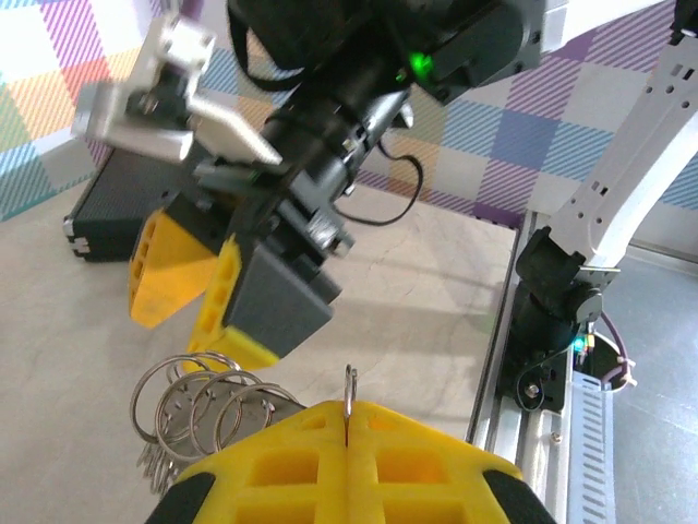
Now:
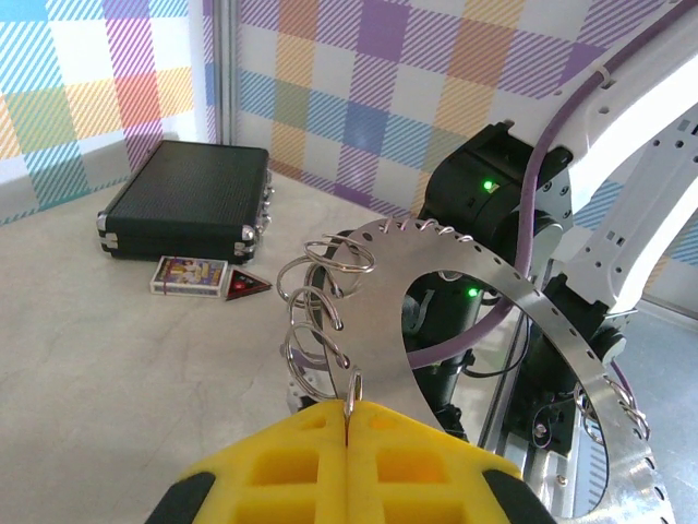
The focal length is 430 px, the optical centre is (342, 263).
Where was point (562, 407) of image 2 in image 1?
[553, 365]
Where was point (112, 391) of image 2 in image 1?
[102, 402]
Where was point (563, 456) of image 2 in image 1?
[556, 414]
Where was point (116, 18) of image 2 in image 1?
[51, 2]
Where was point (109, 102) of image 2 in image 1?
[60, 96]
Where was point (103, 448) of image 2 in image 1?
[99, 461]
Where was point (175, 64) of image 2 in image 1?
[125, 47]
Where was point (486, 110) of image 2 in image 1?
hidden
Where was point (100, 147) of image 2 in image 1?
[59, 145]
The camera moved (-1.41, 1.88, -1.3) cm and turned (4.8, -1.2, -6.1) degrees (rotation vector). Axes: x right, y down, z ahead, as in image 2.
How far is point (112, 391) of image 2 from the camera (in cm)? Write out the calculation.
Match in image 1: (102, 402)
Lens distortion: small
Without the rotation = (102, 402) rotated by (-4.8, 1.2, 6.1) degrees = (92, 414)
Parallax in y = 414 − 391 = 23 px
Pixels from centre = 414 − 263 = 151 px
Depth = (focal length × move down − pixels from centre × move ahead) / parallax = (430 × 1.88 − 151 × (-1.3)) / 23 = (808.4 − (-196.3)) / 23 = 1004.7 / 23 = 43.7 cm
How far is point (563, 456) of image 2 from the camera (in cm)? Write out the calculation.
Match in image 1: (556, 414)
Lens distortion: small
Without the rotation = (556, 414) rotated by (-4.8, 1.2, 6.1) degrees = (555, 481)
Parallax in y = 481 − 456 = 25 px
Pixels from centre = 481 − 263 = 218 px
Depth = (focal length × move down − pixels from centre × move ahead) / parallax = (430 × 1.88 − 218 × (-1.3)) / 25 = (808.4 − (-283.4)) / 25 = 1091.8 / 25 = 43.7 cm
